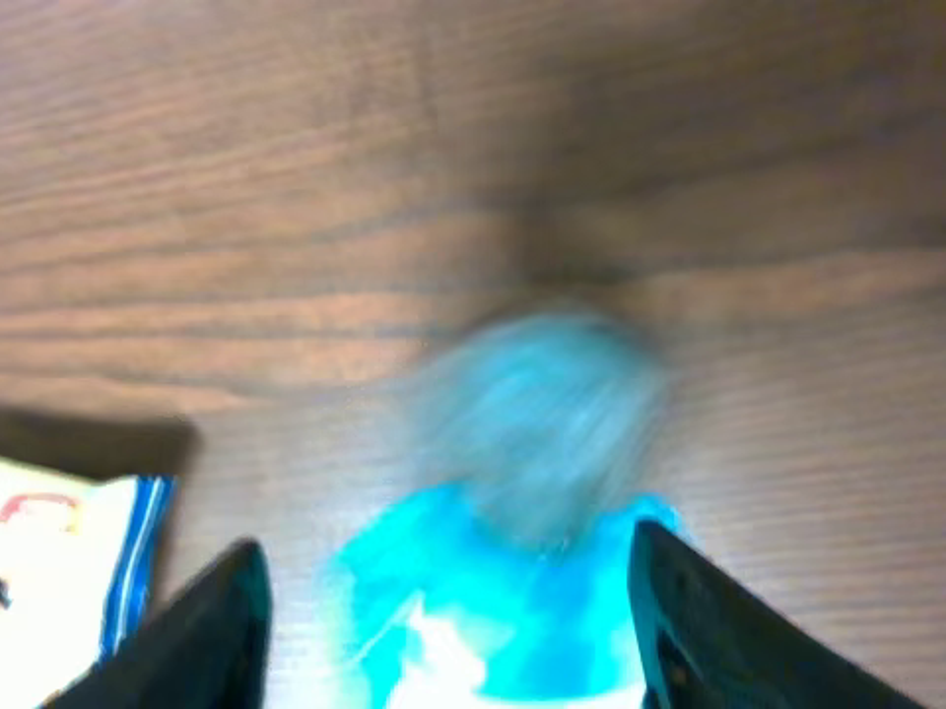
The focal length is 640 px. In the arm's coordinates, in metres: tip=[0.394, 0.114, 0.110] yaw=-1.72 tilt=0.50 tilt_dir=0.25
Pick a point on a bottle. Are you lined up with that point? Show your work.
Bottle: at (517, 501)
Spot straight below the gripper: (507, 470)
Offset right in the image ≈ 0.003 m
Offset up in the image ≈ -0.010 m
Image right, in the arm's axes = (cos(yaw), sin(yaw)) = (cos(-1.72), sin(-1.72)) = (-0.149, -0.989)
Image up, in the arm's axes = (-sin(yaw), cos(yaw)) = (0.989, -0.149)
Move = offset right · image right + offset up · image up = 0.003 · (-0.149, -0.989) + (-0.010) · (0.989, -0.149) = (-0.010, -0.001) m
Goal = tip + move = (0.394, 0.114) + (-0.010, -0.001) = (0.384, 0.113) m
Length of the move = √((-0.010)² + (-0.001)²) = 0.010 m
Lined up (within 0.02 m)? 0.010 < 0.02, so yes
